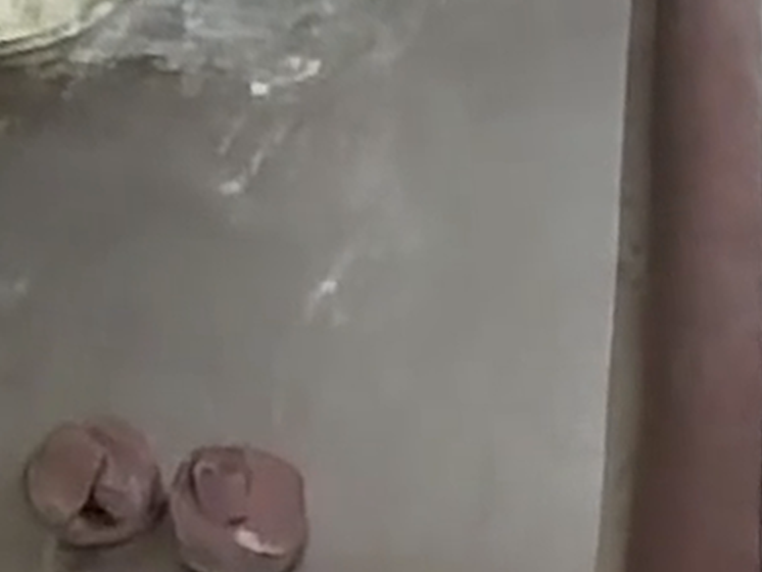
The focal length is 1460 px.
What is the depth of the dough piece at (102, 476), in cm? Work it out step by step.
Endpoints: (23, 485), (163, 485)
Physical size ≈ 5.7 cm
Size in pixels = 163 - 23 = 140 px
Distance = focal length × physical size / size in pixels = 1460 × 5.7 / 140 = 59.4 cm
